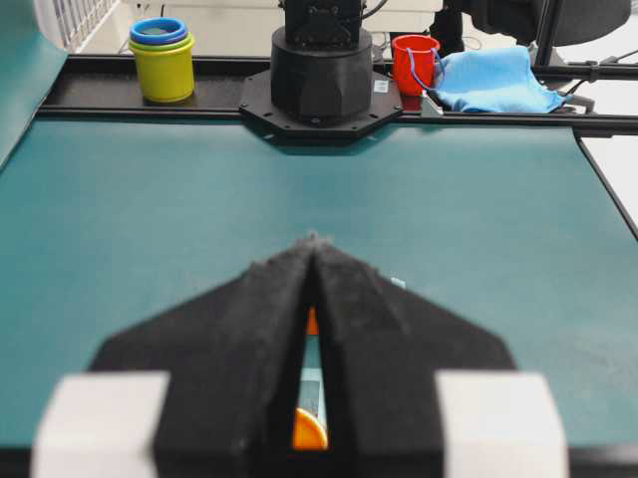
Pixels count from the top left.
Input: Depth reading at the surface at (309, 131)? Use cm. Number only.
Output: 65
Input: Looking at this photo, what's the depth of the surface at (76, 120)? Use cm. Number only.
Output: 69
Input: Distance from camera to the surface at (331, 58): does it exceed 90 cm? Return a boolean.
Output: False
Input: What's the depth of the surface at (110, 70) in this frame? Use cm. Number only.
Output: 81
Input: Determine whether the surface at (318, 95) is located at a distance greater than 40 cm from the camera. Return a boolean.
Output: True
Input: Depth of the surface at (590, 76) from the viewer? Use cm. Number only.
Output: 83
